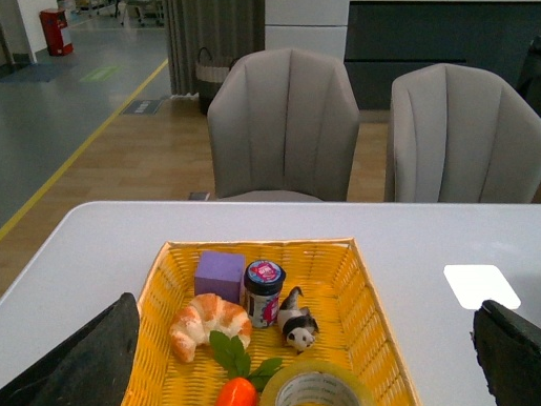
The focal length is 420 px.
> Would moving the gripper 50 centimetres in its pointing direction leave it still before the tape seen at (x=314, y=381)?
No.
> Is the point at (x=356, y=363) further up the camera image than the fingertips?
No.
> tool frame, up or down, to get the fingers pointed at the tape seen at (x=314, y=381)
Down.
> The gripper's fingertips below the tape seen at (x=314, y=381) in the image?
No.
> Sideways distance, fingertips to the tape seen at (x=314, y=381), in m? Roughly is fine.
0.04 metres to the right.
